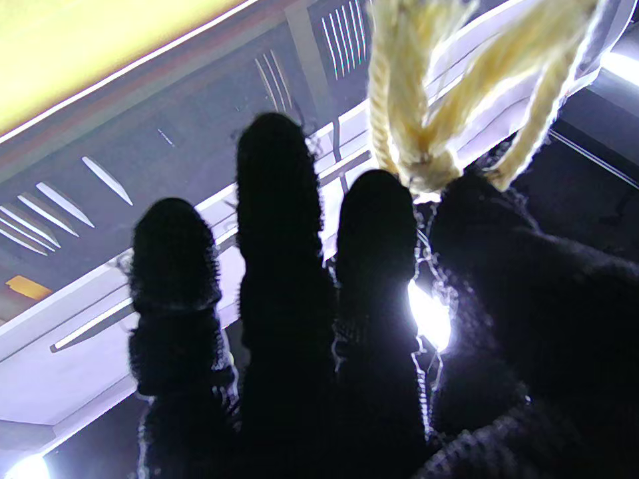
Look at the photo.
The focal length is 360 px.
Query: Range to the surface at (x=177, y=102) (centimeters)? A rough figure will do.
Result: 44
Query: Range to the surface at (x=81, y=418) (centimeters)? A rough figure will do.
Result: 78
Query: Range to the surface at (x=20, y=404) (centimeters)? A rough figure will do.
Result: 65
